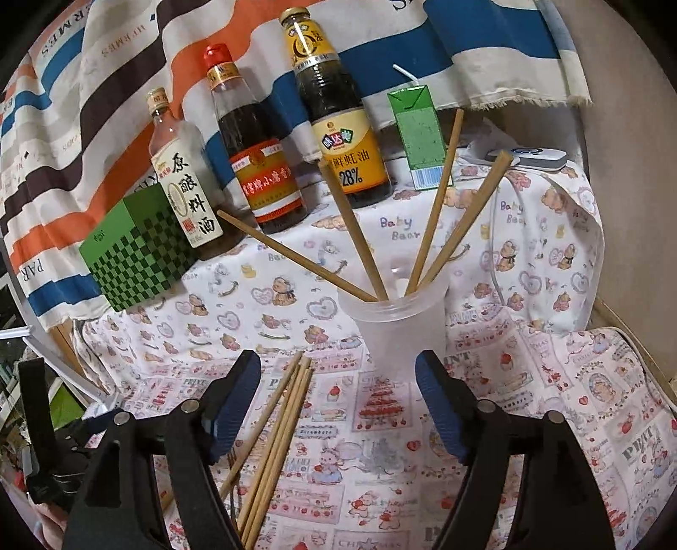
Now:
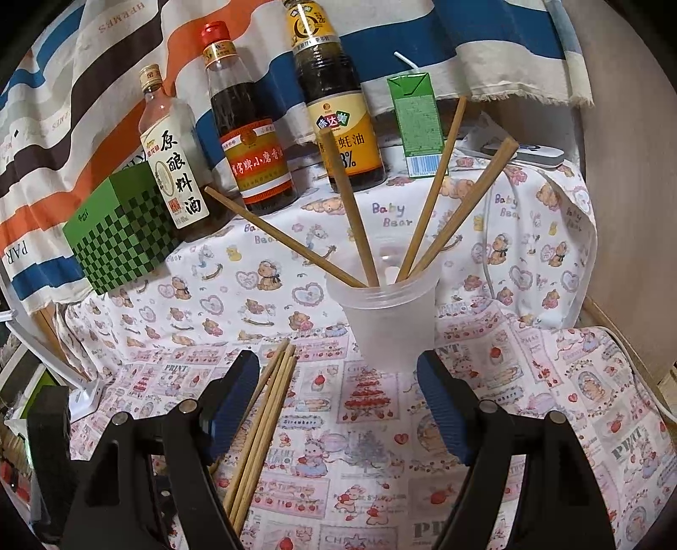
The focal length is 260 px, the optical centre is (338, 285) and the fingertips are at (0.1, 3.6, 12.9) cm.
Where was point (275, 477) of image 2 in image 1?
[291, 484]
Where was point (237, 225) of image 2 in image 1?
[250, 244]
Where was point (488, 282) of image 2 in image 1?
[497, 289]
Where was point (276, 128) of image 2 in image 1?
[283, 147]
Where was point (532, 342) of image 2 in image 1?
[542, 346]
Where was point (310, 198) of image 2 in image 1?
[320, 215]
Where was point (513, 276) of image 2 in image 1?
[522, 282]
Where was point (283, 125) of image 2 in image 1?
[290, 144]
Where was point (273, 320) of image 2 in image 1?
[289, 334]
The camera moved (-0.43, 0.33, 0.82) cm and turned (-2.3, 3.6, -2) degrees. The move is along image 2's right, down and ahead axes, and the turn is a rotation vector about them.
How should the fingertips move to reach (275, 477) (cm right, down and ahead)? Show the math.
Match in image 1: (291, 484)
Lens distortion: too large to triangulate
Estimated depth: about 16.6 cm
Right of the camera: about -5.2 cm
Down from the camera: about 15.8 cm
From the fingertips = (right, down, depth) - fingertips = (-5.2, 15.8, 16.6) - (0.1, 3.6, 12.9) = (-5.3, 12.2, 3.7) cm
If I closed now, would that point be between the fingertips? no
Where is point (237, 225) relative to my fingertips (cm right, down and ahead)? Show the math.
Match in image 1: (250, 244)
Lens distortion: small
Without the rotation = (250, 244) rotated by (2.3, -3.6, 2) degrees = (232, 229)
Disparity in x = 232 - 237 = -5 px, too small to triangulate
Estimated depth: about 26.8 cm
Right of the camera: about -11.3 cm
Down from the camera: about -6.6 cm
From the fingertips = (right, down, depth) - fingertips = (-11.3, -6.6, 26.8) - (0.1, 3.6, 12.9) = (-11.4, -10.2, 13.9) cm
If I closed now, would that point be between the fingertips? no
